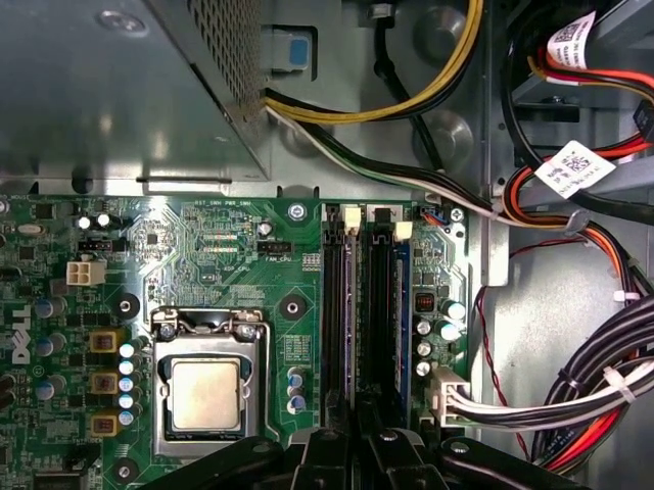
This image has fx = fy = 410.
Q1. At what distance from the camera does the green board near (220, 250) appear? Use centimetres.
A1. about 18 centimetres

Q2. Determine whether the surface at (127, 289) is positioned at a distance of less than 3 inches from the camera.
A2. no

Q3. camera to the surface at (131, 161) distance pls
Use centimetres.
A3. about 15 centimetres

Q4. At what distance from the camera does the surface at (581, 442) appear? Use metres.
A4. about 0.14 metres

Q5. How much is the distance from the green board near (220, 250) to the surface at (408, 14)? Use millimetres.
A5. about 145 millimetres

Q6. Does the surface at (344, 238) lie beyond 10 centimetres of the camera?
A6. yes

